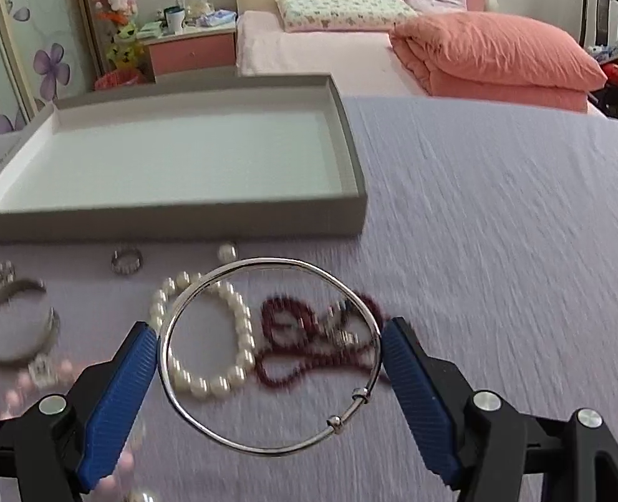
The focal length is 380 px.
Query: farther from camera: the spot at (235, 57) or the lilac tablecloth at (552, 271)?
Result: The spot at (235, 57), I'd say.
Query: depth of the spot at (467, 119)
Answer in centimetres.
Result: I'd say 38.2 cm.
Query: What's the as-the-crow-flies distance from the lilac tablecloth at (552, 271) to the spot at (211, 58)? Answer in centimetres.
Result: Roughly 187.9 cm in a straight line.
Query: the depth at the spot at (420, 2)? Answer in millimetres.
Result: Roughly 1679 mm from the viewpoint.
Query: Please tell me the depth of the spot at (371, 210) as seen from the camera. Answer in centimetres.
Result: It's 27.3 cm away.
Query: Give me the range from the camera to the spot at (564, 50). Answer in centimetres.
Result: It's roughly 95.9 cm from the lens.
